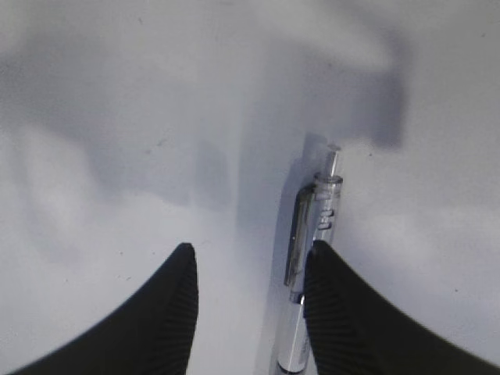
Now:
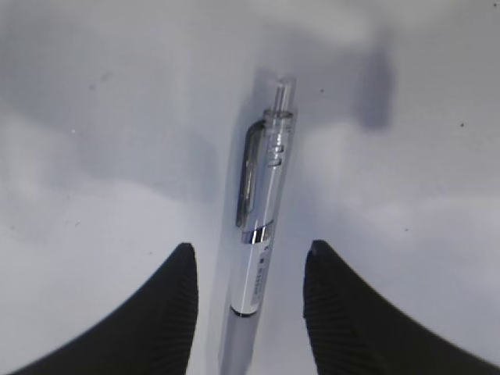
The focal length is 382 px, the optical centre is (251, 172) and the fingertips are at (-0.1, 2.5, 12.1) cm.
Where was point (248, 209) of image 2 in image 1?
[296, 269]
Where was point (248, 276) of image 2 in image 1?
[296, 336]
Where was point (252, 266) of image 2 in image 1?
[301, 325]
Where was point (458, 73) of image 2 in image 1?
out of view
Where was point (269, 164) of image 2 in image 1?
[319, 227]
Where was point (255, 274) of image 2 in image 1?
[304, 334]
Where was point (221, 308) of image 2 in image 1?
[268, 362]
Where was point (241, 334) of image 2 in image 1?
out of view
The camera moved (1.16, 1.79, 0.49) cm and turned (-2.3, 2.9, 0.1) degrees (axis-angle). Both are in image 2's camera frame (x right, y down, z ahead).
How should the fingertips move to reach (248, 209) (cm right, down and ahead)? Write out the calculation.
Match in image 1: (296, 269)
Lens distortion: small
With the camera's turn undone = (296, 269) rotated by (2.3, -2.9, -0.1) degrees = (276, 252)
Disparity in y = 252 - 209 = 43 px
Pixels from centre = 252 - 172 = 80 px
Depth = (focal length × move down - pixels from centre × move ahead) / disparity = (382 × 1.79 - 80 × 0.49) / 43 = (683.78 - 39.2) / 43 = 644.58 / 43 = 15.0 cm
Right of the camera = (x - centre x) × depth / focal length = (248 - 251) × 15.0 / 382 = -0.1 cm
Down from the camera = (y - centre y) × depth / focal length = (209 - 172) × 15.0 / 382 = 1.5 cm
Offset = (right, down, depth) - fingertips = (-0.1, 1.5, 15.0) - (-0.1, 2.5, 12.1) = (0.0, -1.0, 2.9) cm
Between the fingers? no
